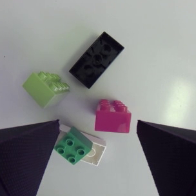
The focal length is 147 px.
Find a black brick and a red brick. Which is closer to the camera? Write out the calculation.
Black brick: pixel (97, 58), depth ≈ 16.8 cm
Red brick: pixel (113, 116), depth ≈ 12.5 cm
Comparison: 12.5 < 16.8
Closer: red brick
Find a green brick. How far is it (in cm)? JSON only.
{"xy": [72, 148], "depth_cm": 14.8}
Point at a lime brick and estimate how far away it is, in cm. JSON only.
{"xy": [46, 88], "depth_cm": 12.7}
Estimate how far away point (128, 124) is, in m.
0.125
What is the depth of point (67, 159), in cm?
14.7
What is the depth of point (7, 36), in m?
0.190
